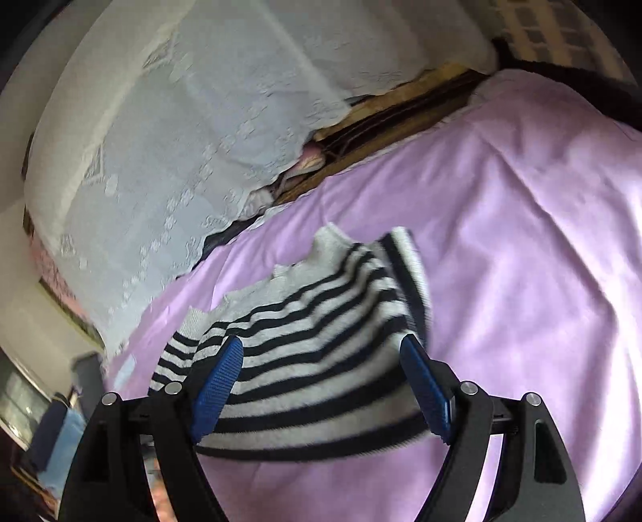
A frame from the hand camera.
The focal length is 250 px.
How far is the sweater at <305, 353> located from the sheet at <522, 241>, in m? 0.205 metres
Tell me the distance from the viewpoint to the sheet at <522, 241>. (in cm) 15.2 centimetres
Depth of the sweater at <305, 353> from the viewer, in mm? 198 millimetres
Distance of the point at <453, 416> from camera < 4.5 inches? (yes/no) yes
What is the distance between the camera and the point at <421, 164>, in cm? 28.9 centimetres
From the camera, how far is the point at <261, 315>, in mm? 263 millimetres
